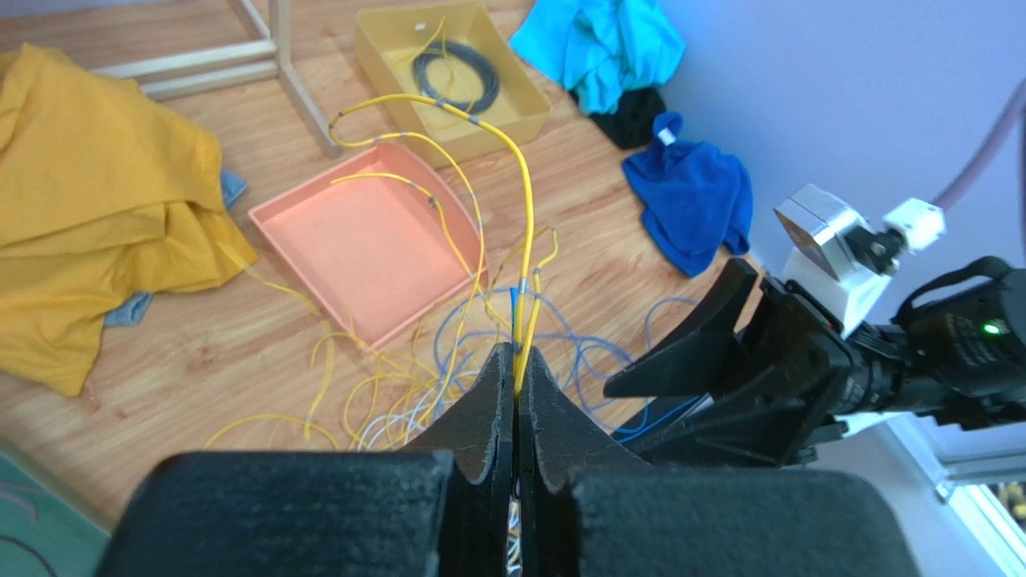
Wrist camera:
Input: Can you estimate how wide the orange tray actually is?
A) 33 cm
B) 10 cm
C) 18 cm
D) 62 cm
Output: C)
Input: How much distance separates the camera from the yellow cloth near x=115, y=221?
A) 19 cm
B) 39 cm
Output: B)
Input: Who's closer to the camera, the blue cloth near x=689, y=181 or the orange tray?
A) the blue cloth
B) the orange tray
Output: B)
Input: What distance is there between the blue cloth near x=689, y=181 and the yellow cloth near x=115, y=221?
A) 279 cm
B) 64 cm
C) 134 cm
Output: B)
